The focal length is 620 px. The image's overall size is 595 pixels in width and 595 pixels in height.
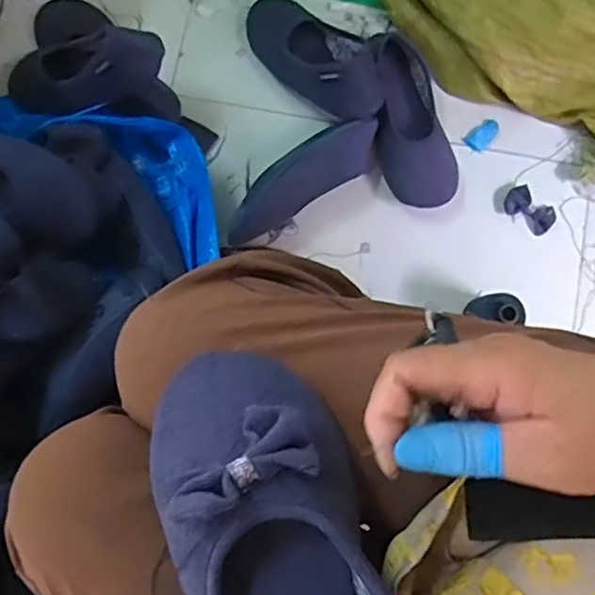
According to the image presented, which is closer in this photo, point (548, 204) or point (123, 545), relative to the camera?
point (123, 545)

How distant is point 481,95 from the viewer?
34.45 inches

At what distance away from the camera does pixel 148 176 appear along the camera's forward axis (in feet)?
2.824

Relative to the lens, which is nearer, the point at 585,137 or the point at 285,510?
the point at 285,510

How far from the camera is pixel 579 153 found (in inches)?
34.65

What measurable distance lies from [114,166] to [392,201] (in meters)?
0.371

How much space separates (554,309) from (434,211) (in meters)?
0.209

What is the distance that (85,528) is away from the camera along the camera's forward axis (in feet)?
1.062

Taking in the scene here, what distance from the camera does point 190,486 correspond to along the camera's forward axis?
27.4 centimetres

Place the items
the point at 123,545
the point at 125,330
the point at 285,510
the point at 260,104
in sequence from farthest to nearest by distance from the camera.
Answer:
the point at 260,104 → the point at 125,330 → the point at 123,545 → the point at 285,510

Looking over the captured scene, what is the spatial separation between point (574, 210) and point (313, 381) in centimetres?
66.2

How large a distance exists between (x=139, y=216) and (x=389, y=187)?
33.6 cm

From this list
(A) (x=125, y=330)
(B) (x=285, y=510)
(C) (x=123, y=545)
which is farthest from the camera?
(A) (x=125, y=330)

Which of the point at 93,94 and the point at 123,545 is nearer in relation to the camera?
the point at 123,545

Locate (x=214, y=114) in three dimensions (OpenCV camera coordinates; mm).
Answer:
(-121, -265, 901)

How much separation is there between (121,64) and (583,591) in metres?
0.703

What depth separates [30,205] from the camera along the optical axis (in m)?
0.681

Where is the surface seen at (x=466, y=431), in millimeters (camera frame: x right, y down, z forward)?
(68, 54, 252)

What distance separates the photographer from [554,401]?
0.242 m

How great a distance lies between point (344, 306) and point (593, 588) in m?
0.193

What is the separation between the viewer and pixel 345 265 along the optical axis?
85.1cm

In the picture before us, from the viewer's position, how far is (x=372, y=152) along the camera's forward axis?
846 millimetres

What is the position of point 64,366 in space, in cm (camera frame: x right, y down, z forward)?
(-26.9, 8.0, 72.0)
